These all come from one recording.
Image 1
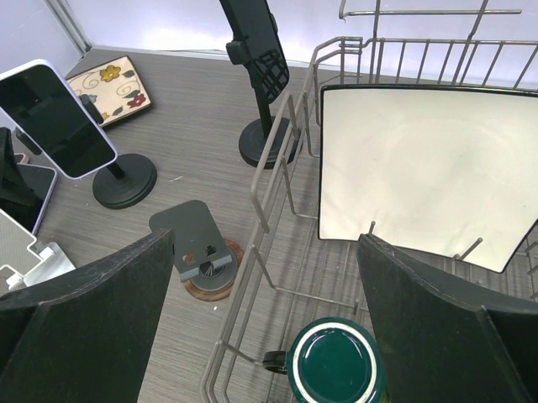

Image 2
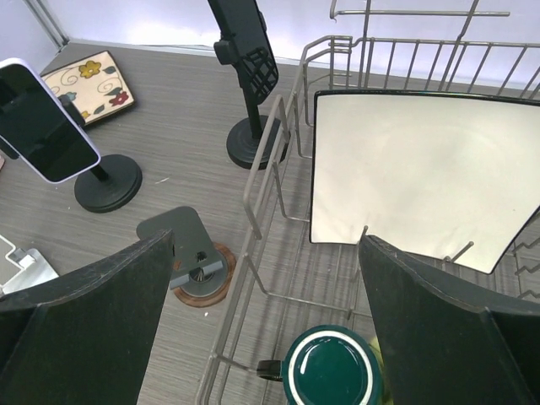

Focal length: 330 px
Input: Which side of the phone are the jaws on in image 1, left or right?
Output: right
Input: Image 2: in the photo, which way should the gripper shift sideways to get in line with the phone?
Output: left
